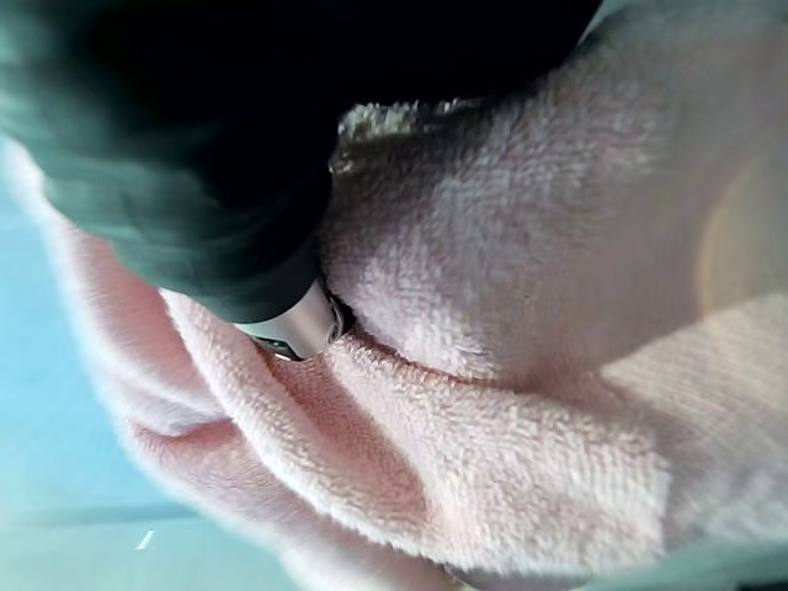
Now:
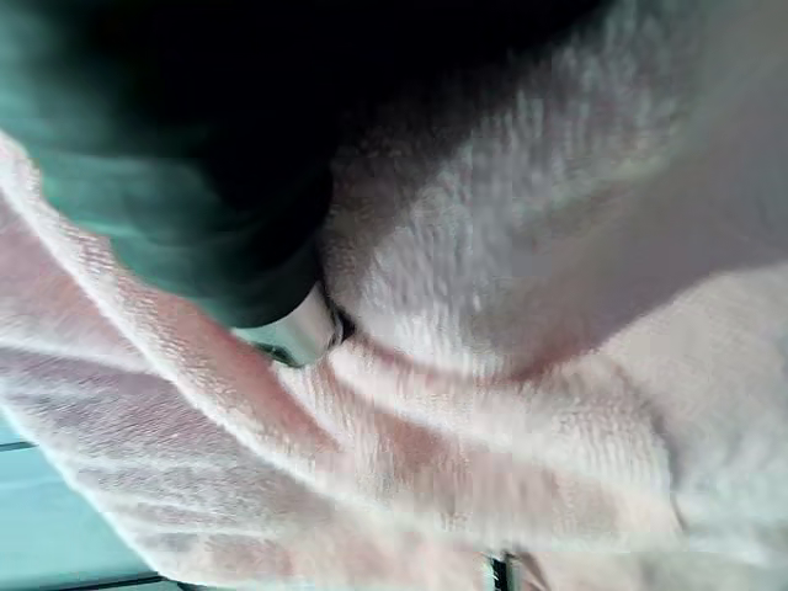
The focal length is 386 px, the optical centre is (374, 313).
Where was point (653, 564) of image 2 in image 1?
out of view
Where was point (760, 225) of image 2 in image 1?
out of view
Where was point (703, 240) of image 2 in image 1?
out of view
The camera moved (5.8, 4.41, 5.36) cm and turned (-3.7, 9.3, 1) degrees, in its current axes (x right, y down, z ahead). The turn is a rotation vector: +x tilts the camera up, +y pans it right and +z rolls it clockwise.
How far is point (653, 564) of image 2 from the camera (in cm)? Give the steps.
Same point in image 1: out of view, so can't triangulate
Estimated depth: about 17.3 cm
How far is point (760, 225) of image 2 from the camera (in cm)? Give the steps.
Same point in image 1: out of view, so can't triangulate
Estimated depth: about 10.6 cm
